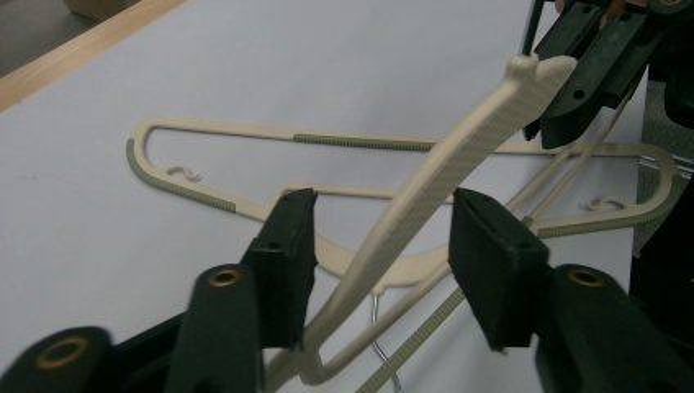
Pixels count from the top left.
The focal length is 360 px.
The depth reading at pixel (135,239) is 234 millimeters.
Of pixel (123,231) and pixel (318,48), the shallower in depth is pixel (123,231).
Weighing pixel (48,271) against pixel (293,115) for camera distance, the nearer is pixel (48,271).
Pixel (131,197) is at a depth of 256 millimeters.
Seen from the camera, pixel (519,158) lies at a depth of 270 millimeters.
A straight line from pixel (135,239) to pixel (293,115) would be 154 millimeters long.
